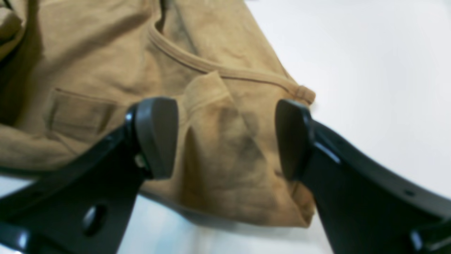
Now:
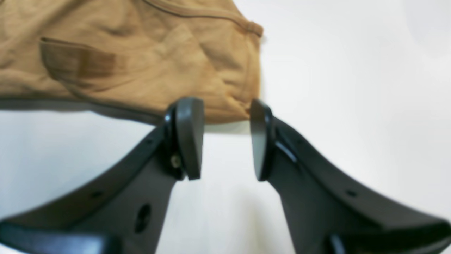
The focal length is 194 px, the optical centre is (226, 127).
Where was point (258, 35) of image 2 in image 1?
[309, 102]
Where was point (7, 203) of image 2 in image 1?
out of view
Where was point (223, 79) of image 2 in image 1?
[264, 164]
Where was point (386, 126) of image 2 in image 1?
out of view
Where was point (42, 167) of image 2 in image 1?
out of view
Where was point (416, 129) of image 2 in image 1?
out of view
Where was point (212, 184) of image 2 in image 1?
out of view
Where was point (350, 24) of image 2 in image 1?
[422, 90]
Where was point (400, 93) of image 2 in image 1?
out of view
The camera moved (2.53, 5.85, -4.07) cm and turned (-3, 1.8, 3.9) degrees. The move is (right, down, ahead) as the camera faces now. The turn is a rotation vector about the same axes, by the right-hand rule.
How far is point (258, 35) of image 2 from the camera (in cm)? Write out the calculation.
Same point in image 1: (309, 102)
Lens distortion: small
Corrected for the turn = (309, 102) rotated by (3, -1.8, -3.9) degrees = (300, 87)
Parallax in y = 87 - 35 = 52 px
Pixels from centre = 87 - 127 = -40 px
Depth = (focal length * move down - pixels from centre * move ahead) / parallax = (194 * 5.85 - (-40) * (-4.07)) / 52 = (1134.9 - 162.8) / 52 = 972.1 / 52 = 18.7 cm
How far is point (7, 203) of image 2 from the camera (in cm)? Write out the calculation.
Same point in image 1: out of view, so can't triangulate
Depth by eye ~ 15.1 cm
